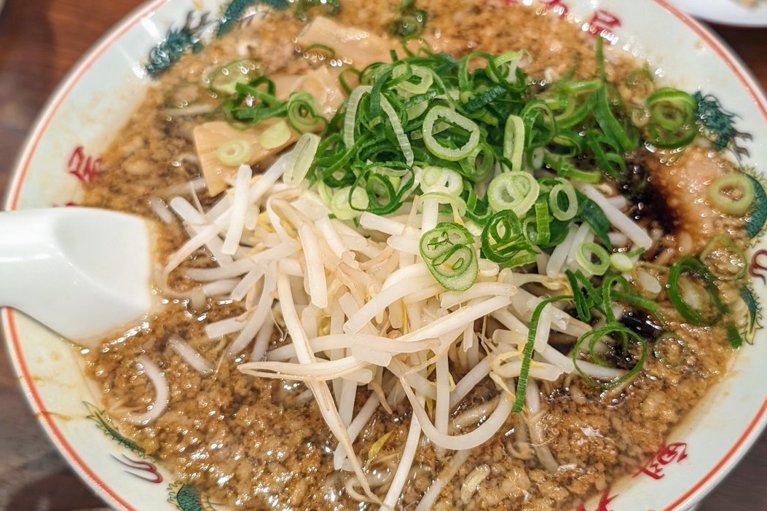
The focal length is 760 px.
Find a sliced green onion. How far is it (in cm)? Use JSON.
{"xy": [599, 360], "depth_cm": 19.7}
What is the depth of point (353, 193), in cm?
20.2
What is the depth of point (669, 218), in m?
0.216
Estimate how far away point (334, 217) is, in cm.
20.4
